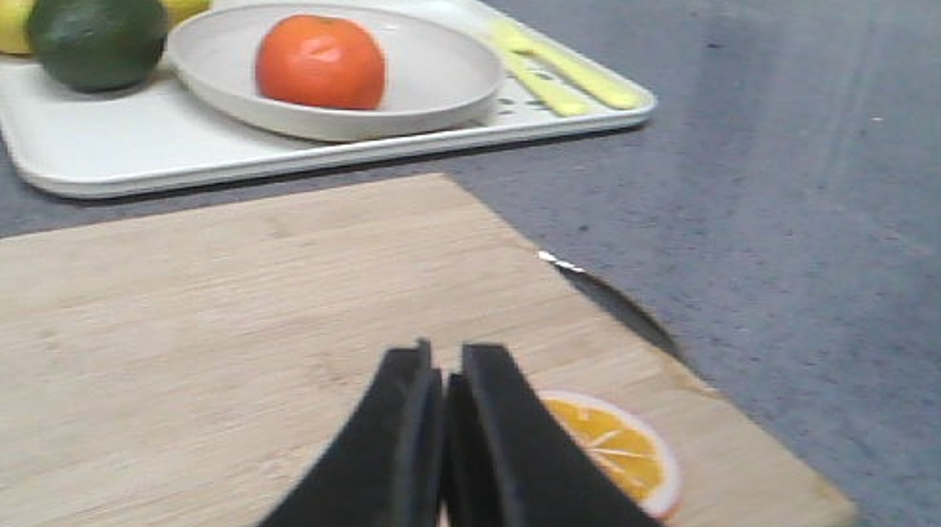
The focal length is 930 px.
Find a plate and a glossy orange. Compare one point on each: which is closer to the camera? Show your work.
Plate: pixel (444, 75), depth: about 60.8 cm
Glossy orange: pixel (320, 61), depth: about 47.6 cm
Depths: 47.6 < 60.8
Closer to the camera: glossy orange
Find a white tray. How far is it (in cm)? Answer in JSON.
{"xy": [151, 137], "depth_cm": 48.1}
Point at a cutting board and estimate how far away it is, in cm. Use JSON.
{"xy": [75, 408], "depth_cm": 28.3}
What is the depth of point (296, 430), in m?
0.285
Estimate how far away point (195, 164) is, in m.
0.434
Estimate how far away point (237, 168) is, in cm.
44.5
